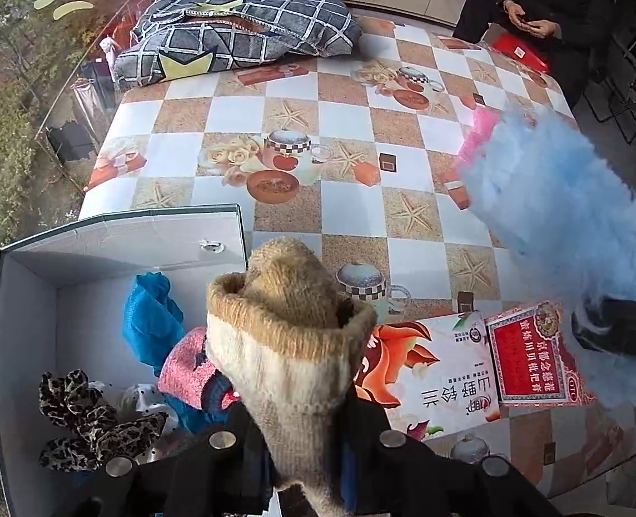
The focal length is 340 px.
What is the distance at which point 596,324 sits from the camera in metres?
0.087

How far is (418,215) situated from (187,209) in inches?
9.41

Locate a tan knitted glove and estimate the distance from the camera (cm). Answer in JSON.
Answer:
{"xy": [290, 343], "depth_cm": 7.0}

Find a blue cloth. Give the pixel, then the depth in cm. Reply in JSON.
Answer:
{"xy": [558, 203], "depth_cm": 7.2}

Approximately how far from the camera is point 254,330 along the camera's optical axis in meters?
0.074

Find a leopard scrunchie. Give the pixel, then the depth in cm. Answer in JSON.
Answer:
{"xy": [85, 416], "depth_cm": 18.4}

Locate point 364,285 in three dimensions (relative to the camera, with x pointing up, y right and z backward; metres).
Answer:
(-0.025, 0.043, -0.315)

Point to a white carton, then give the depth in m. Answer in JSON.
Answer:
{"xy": [430, 371], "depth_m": 0.226}

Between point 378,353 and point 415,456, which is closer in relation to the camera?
point 415,456

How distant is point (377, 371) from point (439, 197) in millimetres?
228

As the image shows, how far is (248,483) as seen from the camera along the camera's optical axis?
63mm

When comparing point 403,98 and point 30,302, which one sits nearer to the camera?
point 30,302

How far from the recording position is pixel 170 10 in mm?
336

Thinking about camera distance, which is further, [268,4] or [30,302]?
[268,4]

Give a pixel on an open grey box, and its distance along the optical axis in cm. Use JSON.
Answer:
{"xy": [118, 238], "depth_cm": 22.9}

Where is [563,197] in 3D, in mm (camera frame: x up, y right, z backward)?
(17, 64, -71)

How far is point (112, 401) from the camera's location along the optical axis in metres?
0.216

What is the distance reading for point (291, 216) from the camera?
0.331 metres

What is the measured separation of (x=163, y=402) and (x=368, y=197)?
277 millimetres

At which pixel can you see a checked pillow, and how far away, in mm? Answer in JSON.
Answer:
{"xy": [234, 31], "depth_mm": 353}

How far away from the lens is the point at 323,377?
7.0 centimetres

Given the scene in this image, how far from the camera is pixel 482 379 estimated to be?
0.230 m

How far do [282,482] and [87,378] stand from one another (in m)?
0.202
